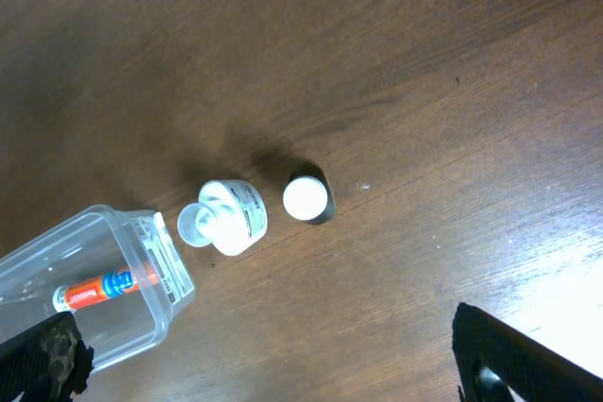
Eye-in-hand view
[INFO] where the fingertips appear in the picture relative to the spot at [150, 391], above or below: Above.
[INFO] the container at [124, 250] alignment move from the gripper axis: Left: 0.108 m; down: 0.094 m.
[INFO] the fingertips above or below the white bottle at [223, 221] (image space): Below.
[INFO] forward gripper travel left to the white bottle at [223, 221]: 0.170 m.
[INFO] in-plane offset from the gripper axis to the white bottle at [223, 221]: Left: 0.022 m; down: 0.057 m.
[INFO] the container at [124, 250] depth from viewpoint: 0.304 m.
